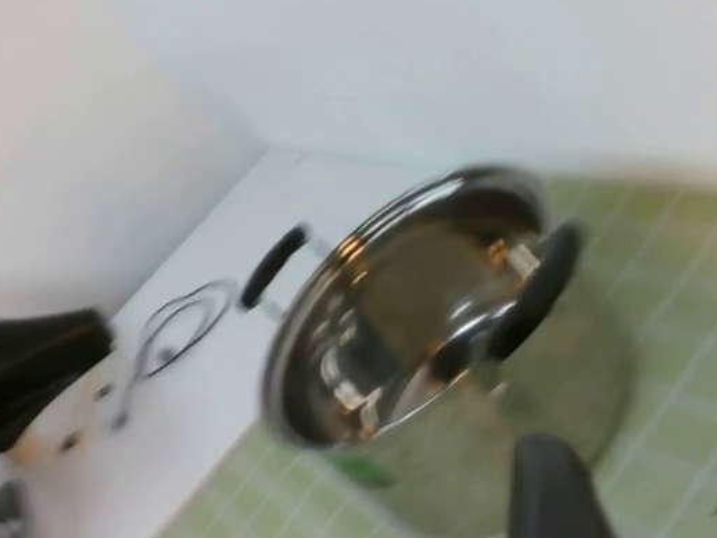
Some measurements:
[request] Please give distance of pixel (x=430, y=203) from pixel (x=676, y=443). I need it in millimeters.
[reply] 240
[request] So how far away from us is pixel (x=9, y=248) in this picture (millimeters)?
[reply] 1401
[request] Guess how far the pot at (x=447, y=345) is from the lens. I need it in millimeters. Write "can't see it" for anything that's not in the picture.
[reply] 672
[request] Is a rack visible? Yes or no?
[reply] no
